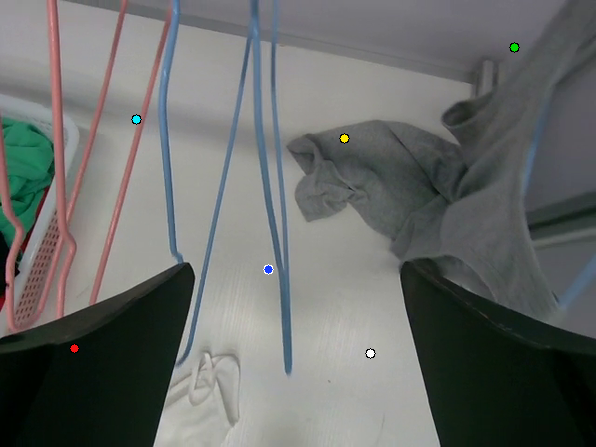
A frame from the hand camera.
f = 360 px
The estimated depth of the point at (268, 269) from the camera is 54.9 cm.
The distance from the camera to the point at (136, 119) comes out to 58.7 cm.
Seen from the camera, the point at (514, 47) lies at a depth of 56.0 cm.
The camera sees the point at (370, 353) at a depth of 53.2 cm.
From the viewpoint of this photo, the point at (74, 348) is 7.3 cm away.
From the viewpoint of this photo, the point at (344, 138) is 57.2 cm away.
